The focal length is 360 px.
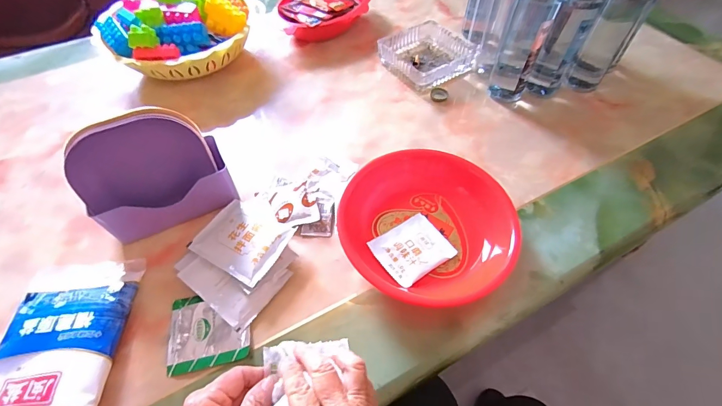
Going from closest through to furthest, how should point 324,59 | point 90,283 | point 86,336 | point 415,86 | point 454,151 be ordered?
point 86,336 → point 90,283 → point 454,151 → point 415,86 → point 324,59

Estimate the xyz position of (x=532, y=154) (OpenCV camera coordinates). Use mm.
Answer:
(235, -66, 495)

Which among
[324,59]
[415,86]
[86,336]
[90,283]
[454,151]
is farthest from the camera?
[324,59]

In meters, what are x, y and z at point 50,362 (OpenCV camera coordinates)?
(-0.273, 0.140, 0.318)

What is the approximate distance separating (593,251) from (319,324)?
1.030ft

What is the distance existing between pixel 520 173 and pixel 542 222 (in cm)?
7.6

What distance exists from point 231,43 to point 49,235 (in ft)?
1.149

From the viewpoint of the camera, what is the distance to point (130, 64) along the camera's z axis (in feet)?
1.722

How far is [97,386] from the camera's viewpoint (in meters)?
0.313

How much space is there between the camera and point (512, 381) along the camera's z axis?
2.488ft

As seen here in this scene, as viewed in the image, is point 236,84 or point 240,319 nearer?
point 240,319

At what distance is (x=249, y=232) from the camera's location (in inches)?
15.69

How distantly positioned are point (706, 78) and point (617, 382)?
574 mm

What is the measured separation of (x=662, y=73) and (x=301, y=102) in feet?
1.925

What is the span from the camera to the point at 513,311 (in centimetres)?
37.3

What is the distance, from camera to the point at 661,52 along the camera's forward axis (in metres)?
0.613

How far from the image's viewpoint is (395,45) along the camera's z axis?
0.625m

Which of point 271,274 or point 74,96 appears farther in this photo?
point 74,96

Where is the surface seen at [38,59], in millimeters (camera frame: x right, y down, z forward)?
(-580, -258, 650)

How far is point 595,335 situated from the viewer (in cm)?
79.4

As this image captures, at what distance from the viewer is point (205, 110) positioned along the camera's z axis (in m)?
0.555

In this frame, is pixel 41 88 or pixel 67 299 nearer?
pixel 67 299

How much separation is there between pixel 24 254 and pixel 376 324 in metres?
0.408
